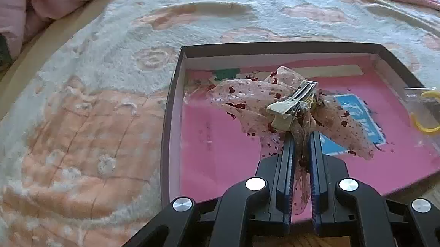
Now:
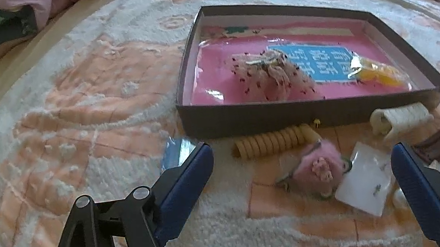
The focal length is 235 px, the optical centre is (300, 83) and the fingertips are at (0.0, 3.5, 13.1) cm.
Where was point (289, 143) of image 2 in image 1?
out of view
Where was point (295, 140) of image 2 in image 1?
out of view
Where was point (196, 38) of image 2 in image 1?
[179, 91]
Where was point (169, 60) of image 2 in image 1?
[148, 123]
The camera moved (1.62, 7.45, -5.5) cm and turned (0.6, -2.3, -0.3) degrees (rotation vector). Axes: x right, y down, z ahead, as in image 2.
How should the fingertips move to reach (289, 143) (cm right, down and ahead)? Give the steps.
In image 1: out of view, so can't triangulate
Depth ≈ 18.9 cm
Right of the camera = (x - centre x) × depth / focal length = (289 - 300) × 18.9 / 235 = -0.9 cm
Down from the camera = (y - centre y) × depth / focal length = (143 - 83) × 18.9 / 235 = 4.8 cm
From the fingertips = (right, down, depth) - fingertips = (-0.9, 4.8, 18.9) - (0.0, 3.5, 13.1) = (-0.9, 1.3, 5.8) cm
Between the fingers? no
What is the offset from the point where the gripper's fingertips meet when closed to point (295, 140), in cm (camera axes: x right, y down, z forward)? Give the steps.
In image 1: out of view, so can't triangulate
Depth ≈ 19.1 cm
Right of the camera = (x - centre x) × depth / focal length = (295 - 300) × 19.1 / 235 = -0.4 cm
Down from the camera = (y - centre y) × depth / focal length = (140 - 83) × 19.1 / 235 = 4.6 cm
From the fingertips = (right, down, depth) - fingertips = (-0.4, 4.6, 19.1) - (0.0, 3.5, 13.1) = (-0.4, 1.1, 6.0) cm
Between the fingers? no
